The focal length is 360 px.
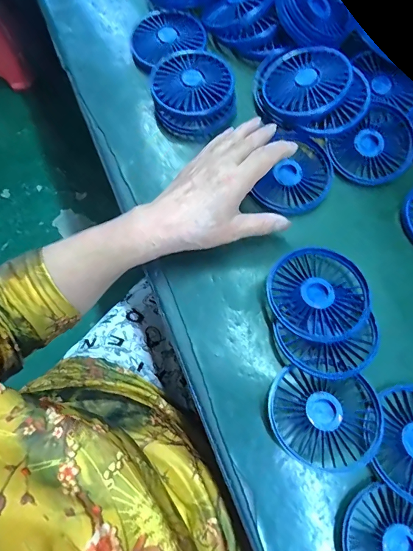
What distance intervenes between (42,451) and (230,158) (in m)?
0.259

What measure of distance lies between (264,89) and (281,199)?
12.3 centimetres

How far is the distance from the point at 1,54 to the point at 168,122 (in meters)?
1.175

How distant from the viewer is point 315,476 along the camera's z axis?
0.294 metres

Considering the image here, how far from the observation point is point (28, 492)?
19.2 centimetres

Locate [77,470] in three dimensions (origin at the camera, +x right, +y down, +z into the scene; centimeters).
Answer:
(-7.8, 11.7, 21.8)

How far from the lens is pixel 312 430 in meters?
0.302

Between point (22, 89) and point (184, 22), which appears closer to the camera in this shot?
point (184, 22)

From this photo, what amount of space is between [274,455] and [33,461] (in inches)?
7.41

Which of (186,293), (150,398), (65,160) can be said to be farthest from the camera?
(65,160)

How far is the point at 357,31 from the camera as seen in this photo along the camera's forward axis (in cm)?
40.0

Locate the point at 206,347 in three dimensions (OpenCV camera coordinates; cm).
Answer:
(0.0, 6.5, 32.7)

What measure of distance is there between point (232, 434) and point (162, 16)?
468mm

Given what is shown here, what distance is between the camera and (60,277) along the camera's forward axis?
0.308 metres

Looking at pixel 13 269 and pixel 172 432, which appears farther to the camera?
pixel 172 432

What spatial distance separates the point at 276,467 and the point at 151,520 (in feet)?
0.384

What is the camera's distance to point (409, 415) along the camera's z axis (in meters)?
0.301

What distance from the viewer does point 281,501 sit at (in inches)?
11.43

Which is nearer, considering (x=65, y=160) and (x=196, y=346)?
(x=196, y=346)

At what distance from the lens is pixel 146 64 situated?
16.13 inches

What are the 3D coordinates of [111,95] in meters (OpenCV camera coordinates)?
(-0.107, -0.203, 0.409)

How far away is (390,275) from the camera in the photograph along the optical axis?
0.345 m

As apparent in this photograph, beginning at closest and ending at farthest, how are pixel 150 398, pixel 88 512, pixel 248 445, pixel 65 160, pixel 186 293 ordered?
pixel 88 512 → pixel 248 445 → pixel 186 293 → pixel 150 398 → pixel 65 160
